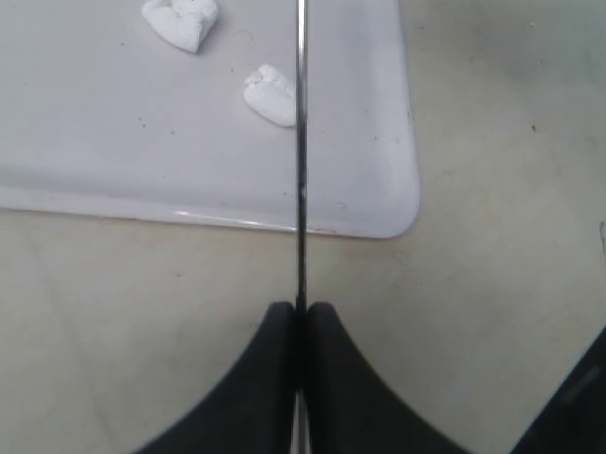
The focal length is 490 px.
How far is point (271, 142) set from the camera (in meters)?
0.23

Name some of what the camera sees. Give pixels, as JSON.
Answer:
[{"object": "skewer", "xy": [301, 142]}]

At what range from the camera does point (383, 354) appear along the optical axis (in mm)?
240

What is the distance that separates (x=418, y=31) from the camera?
0.32 m

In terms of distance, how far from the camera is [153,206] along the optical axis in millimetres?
189

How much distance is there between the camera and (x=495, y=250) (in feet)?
1.01

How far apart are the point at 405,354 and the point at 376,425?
0.19 meters

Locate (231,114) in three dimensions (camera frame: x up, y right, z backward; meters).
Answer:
(0.052, -0.033, -0.223)

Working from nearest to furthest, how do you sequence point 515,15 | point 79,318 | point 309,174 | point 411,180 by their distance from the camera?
point 79,318 < point 309,174 < point 411,180 < point 515,15

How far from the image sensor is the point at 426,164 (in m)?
0.29

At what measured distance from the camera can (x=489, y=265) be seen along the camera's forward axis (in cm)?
30.1

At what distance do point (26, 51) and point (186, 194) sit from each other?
0.258 ft

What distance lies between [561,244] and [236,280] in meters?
0.26

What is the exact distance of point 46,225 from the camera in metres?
0.17

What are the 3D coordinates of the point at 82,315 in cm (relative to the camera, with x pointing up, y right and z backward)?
(-3.1, -7.7, -17.2)

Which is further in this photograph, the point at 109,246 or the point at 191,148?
the point at 191,148

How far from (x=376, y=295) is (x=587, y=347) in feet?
0.61

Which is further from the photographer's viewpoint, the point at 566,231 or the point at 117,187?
the point at 566,231
